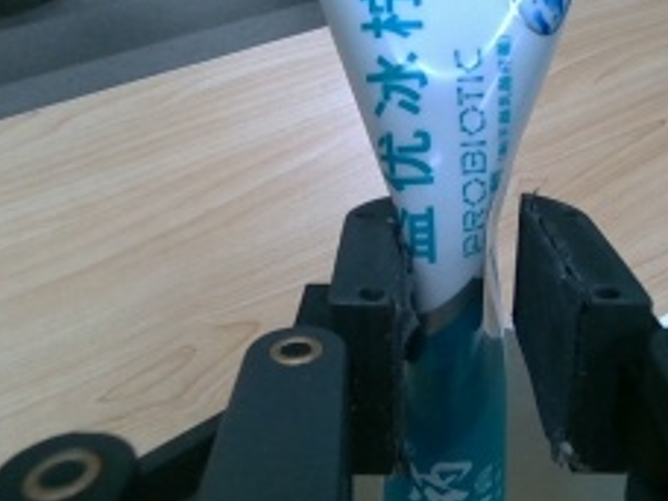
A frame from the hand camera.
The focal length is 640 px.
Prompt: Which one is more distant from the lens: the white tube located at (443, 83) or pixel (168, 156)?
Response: pixel (168, 156)

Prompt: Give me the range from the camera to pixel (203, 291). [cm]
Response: 26.9

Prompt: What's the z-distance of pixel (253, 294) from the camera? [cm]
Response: 26.7

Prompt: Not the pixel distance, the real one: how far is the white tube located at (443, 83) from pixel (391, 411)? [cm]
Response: 4.1

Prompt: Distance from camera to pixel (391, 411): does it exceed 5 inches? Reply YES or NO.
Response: NO

